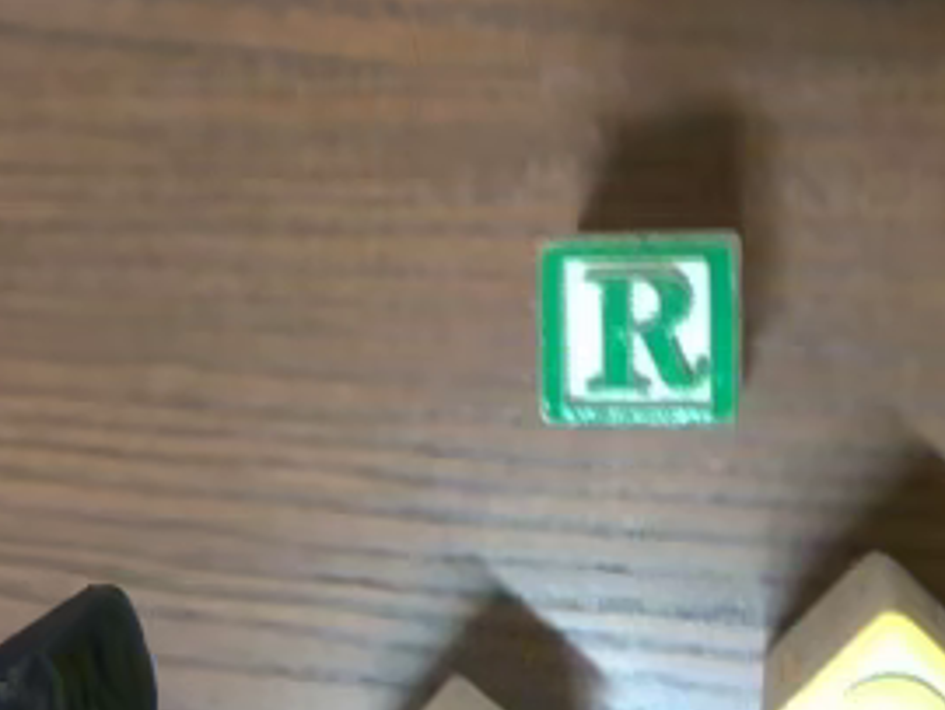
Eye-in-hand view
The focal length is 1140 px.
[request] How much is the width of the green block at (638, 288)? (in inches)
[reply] 1.2 inches
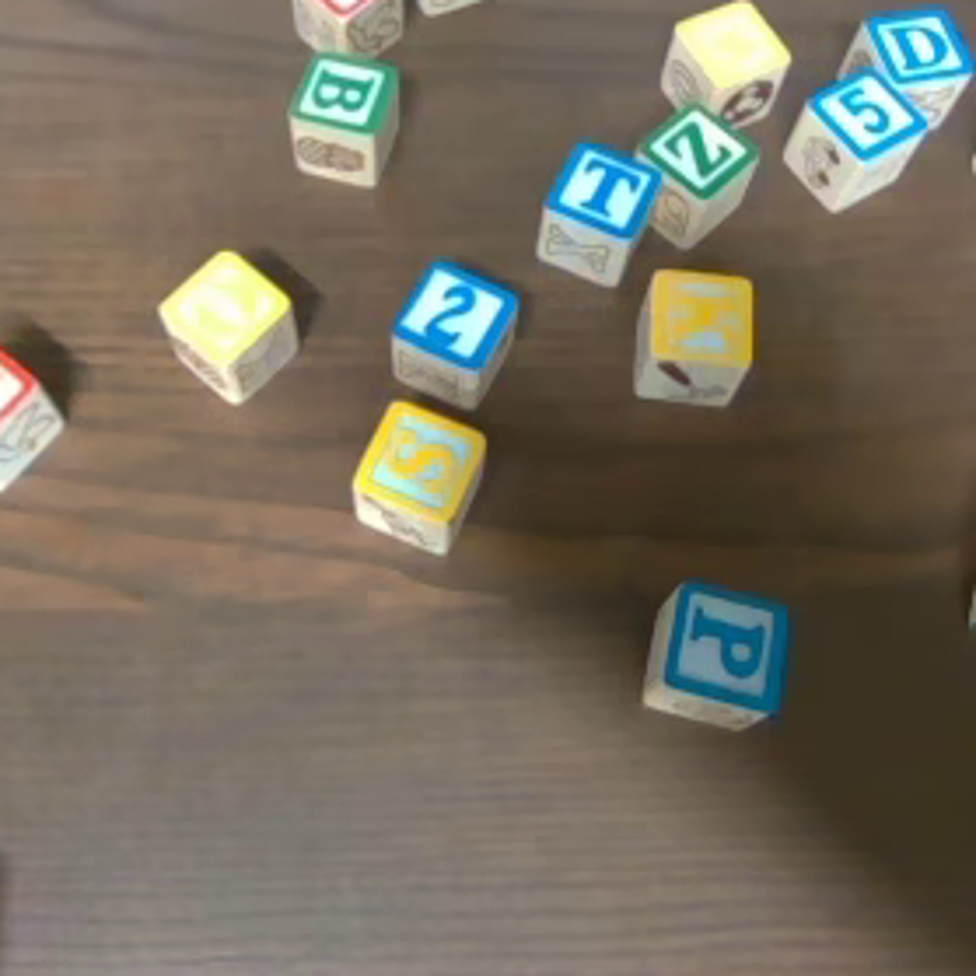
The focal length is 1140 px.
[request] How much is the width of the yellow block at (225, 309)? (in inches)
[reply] 1.2 inches
